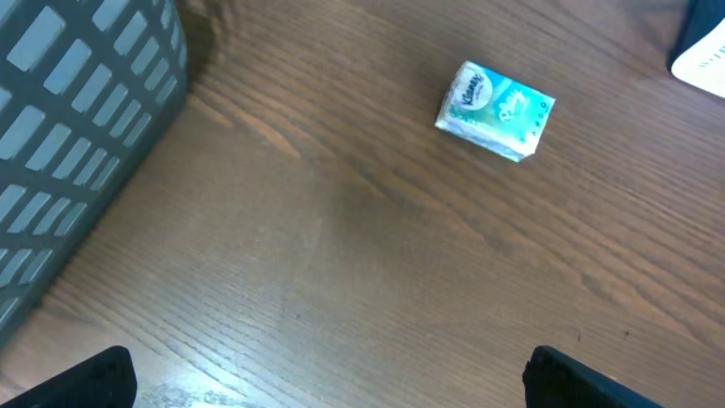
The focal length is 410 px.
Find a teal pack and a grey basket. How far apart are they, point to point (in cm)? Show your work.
Teal pack: at (494, 112), depth ≈ 30.6 cm
Grey basket: at (53, 75), depth ≈ 17.7 cm
Offset in the image plane ≈ 24.7 cm
Depth offset = 30.6 − 17.7 = 12.9 cm
Straight-line distance = √(offset in the image plane² + depth offset²) = √(24.7² + 12.9²) = 27.9 cm
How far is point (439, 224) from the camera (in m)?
0.324
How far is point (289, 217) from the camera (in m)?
0.322
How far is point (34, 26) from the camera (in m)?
0.155
